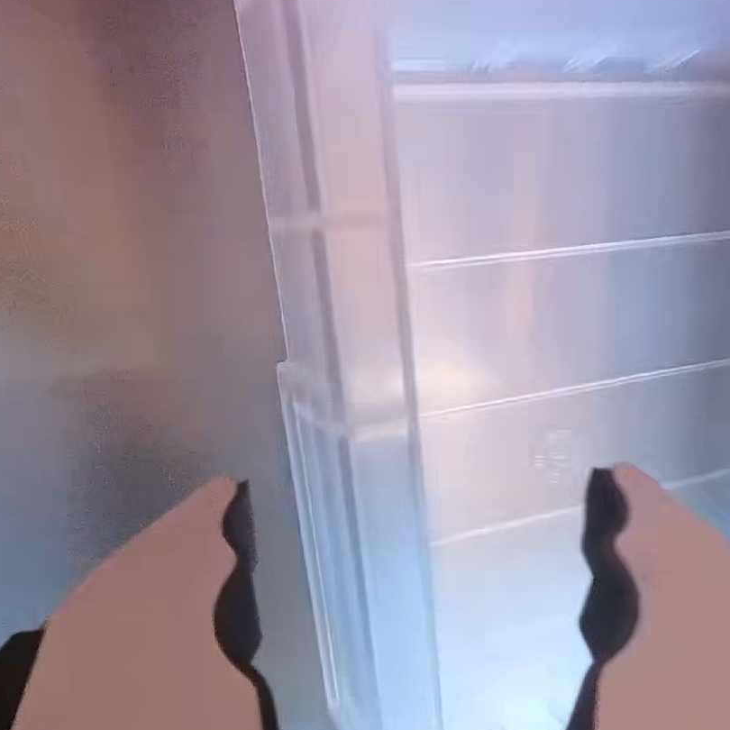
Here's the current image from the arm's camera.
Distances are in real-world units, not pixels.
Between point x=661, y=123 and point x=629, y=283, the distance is 3.8 cm.
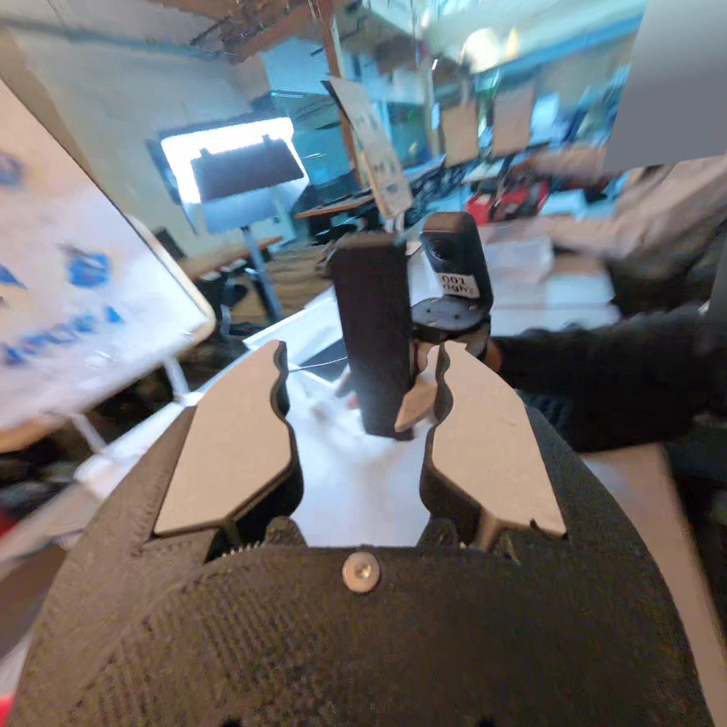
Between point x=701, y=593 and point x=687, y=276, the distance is 88.6 cm.
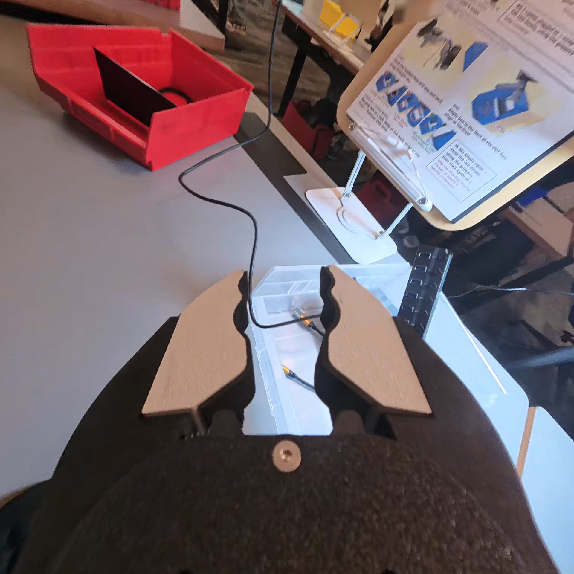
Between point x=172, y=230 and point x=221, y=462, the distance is 38.6 cm.
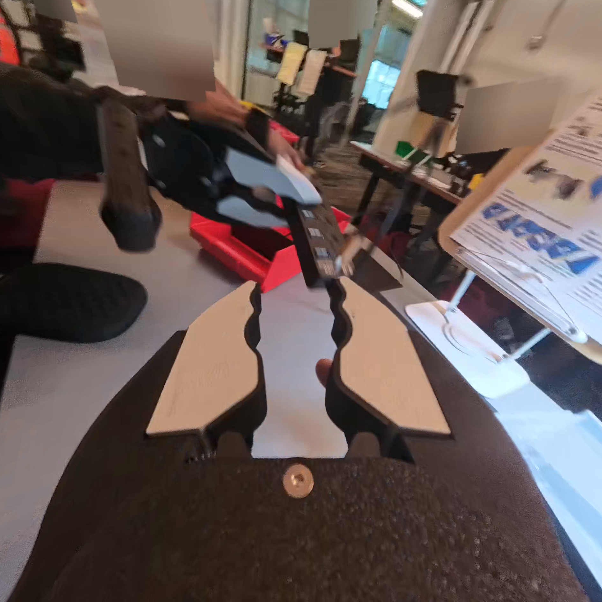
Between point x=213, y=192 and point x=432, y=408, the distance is 23.8 cm.
